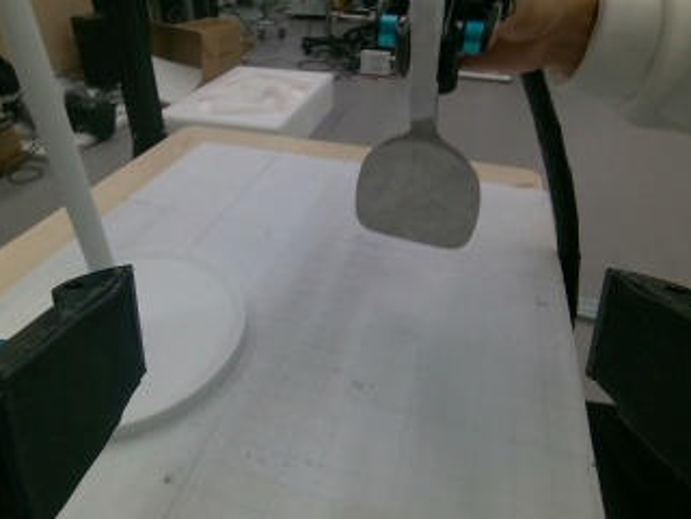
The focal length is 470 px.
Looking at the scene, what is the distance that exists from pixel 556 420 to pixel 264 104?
7.022ft

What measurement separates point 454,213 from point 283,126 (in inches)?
72.41

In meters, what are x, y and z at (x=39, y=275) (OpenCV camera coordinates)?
(-0.302, 0.016, 0.443)

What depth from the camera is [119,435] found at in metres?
0.302

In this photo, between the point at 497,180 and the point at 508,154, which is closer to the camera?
the point at 497,180

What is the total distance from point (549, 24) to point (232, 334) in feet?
1.062

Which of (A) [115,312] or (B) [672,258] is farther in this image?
(B) [672,258]

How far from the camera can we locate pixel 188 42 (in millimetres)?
2568

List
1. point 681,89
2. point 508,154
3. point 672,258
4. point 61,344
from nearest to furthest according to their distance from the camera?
1. point 61,344
2. point 681,89
3. point 672,258
4. point 508,154

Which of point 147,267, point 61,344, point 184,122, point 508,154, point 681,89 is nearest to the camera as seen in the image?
point 61,344

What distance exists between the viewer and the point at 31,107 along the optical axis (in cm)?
26.4

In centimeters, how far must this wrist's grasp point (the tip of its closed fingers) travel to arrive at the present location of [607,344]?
5.3

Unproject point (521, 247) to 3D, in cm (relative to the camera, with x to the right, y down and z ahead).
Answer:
(19.0, -1.3, 52.1)

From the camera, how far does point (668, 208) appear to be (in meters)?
1.987

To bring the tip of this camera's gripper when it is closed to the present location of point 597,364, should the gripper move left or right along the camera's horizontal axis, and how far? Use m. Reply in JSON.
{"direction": "right", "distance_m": 0.046}

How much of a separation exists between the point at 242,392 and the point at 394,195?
7.18 inches

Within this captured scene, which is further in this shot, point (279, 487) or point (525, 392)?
point (525, 392)

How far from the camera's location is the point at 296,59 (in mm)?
3676

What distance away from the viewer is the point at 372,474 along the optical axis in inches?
11.75

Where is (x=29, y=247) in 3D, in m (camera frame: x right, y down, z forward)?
(-0.353, -0.013, 0.500)

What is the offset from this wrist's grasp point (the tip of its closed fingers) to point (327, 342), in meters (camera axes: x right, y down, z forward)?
(-0.019, 0.061, 0.275)

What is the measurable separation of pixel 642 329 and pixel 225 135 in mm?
782

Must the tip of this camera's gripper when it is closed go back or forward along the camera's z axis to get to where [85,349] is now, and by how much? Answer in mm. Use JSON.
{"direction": "back", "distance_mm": 45}

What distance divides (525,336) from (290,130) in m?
1.890

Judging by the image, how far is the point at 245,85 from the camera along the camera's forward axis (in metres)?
2.474

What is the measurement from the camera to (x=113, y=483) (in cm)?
28.2

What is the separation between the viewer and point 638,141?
258.2cm
